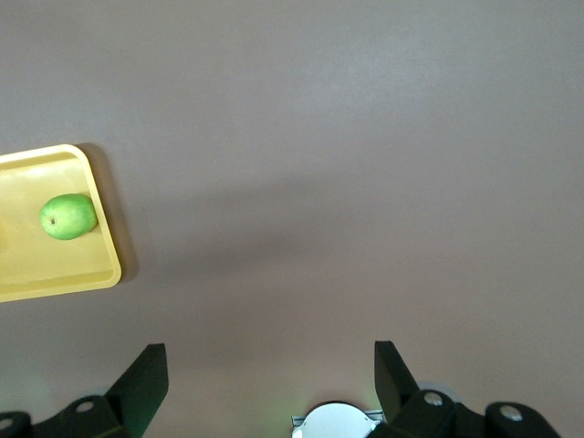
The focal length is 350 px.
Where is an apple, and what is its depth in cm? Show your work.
Pixel: (68, 215)
Edges: (59, 195), (76, 237)
Span in pixels = sqrt((76 - 59)^2 + (237 - 195)^2) = 45 px
Actual span: about 7.6 cm
Depth = focal length * actual span / span in pixels = 350 * 7.6 / 45 = 59.1 cm
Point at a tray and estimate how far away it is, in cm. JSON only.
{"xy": [55, 286], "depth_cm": 65.8}
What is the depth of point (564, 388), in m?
0.657
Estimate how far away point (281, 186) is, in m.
0.606
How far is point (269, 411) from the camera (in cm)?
72.3
